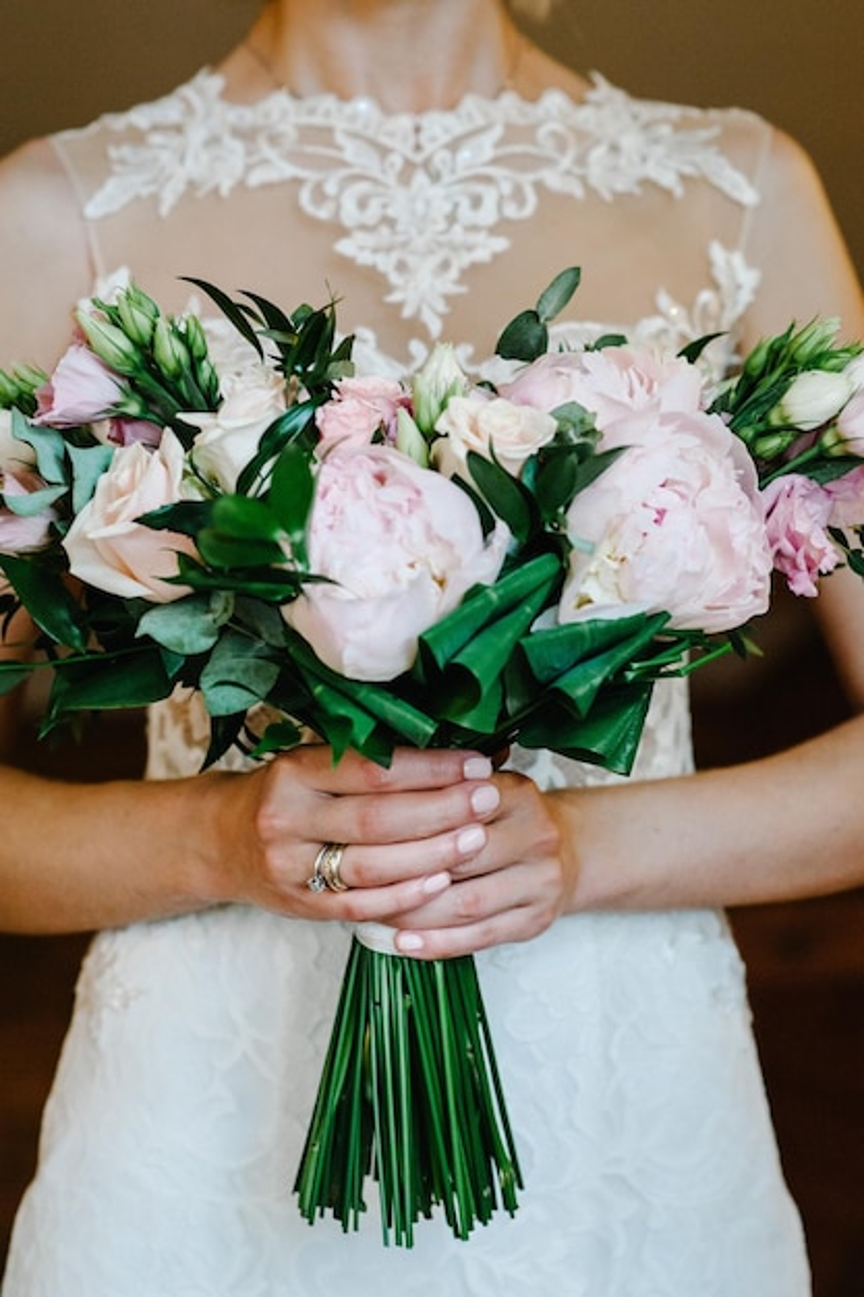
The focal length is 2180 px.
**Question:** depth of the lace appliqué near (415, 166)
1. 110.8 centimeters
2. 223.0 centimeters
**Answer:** 1.

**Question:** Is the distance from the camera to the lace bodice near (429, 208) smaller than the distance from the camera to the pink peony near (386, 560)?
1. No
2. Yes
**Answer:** 1.

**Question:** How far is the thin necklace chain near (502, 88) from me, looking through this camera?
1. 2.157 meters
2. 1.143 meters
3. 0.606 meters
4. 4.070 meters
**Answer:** 2.

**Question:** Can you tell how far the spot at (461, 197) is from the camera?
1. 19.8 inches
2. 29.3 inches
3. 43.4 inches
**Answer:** 3.

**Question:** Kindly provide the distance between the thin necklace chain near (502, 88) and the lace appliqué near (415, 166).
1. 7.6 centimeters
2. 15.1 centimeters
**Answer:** 1.

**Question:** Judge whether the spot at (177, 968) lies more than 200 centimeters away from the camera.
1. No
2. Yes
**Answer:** 1.

